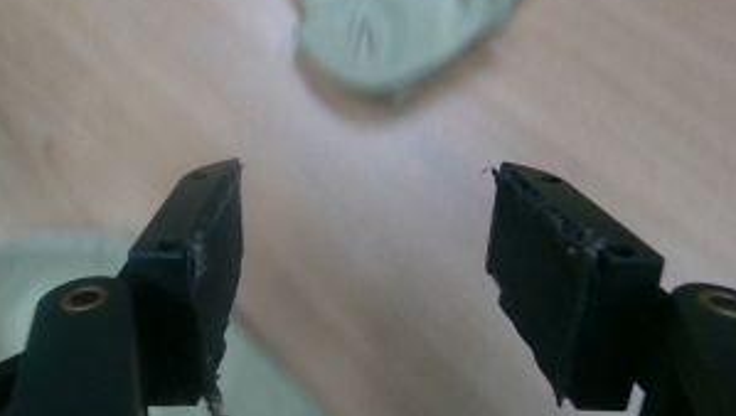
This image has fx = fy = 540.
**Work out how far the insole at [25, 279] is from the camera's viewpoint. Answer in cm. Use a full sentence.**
The distance from the camera to the insole at [25, 279] comes out to 16.4 cm.

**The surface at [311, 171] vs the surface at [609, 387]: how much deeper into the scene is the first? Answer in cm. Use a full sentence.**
Relative to the surface at [609, 387], the surface at [311, 171] is further back by 10.2 cm.

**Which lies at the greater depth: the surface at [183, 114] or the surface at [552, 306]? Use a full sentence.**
Comparing how far the surface at [183, 114] and the surface at [552, 306] are from the camera, the farther is the surface at [183, 114].

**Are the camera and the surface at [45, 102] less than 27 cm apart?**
Yep

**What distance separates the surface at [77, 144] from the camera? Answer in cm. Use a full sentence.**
The image puts the surface at [77, 144] at a depth of 17.9 cm.

